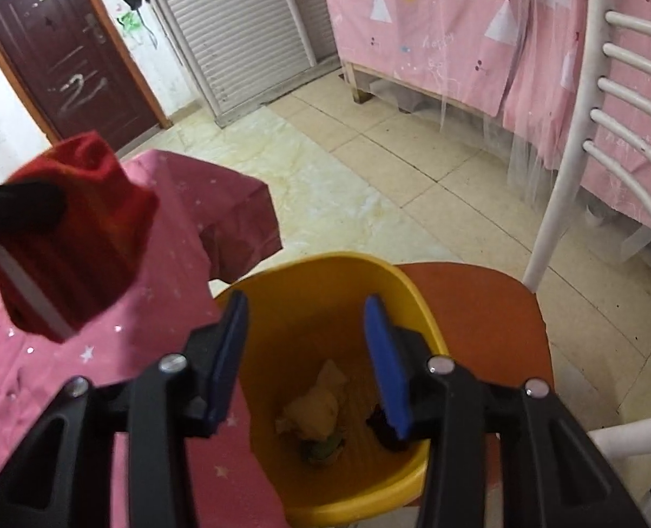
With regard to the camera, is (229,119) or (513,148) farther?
(229,119)

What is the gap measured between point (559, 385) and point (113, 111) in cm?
295.8

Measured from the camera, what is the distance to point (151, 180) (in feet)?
0.879

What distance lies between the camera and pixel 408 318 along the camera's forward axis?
0.286 m

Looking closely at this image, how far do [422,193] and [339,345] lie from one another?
3.011 feet

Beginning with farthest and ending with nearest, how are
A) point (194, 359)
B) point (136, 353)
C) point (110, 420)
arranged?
1. point (136, 353)
2. point (194, 359)
3. point (110, 420)

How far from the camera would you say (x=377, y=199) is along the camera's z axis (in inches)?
48.27

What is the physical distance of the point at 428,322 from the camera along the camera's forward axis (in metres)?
0.240

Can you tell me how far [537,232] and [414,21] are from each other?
879 mm

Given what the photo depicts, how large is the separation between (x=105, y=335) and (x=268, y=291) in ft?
0.565

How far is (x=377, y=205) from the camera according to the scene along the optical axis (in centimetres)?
121.1

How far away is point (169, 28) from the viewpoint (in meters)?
1.341

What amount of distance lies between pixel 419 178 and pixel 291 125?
2.767ft

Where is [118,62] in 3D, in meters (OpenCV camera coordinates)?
(-1.502, -1.419, 1.734)

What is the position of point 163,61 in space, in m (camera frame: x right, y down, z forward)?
(-1.189, -1.464, 1.904)

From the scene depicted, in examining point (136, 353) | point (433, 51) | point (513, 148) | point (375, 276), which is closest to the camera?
point (136, 353)

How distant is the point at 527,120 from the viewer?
80.1cm

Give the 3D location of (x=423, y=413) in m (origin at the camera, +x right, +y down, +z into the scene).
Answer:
(0.023, 0.036, 0.071)

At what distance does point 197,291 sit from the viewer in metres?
0.265

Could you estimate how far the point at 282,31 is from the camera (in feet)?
5.506

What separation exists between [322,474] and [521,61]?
3.657 feet

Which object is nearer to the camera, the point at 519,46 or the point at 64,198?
the point at 64,198

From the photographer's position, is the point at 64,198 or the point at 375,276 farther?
the point at 375,276
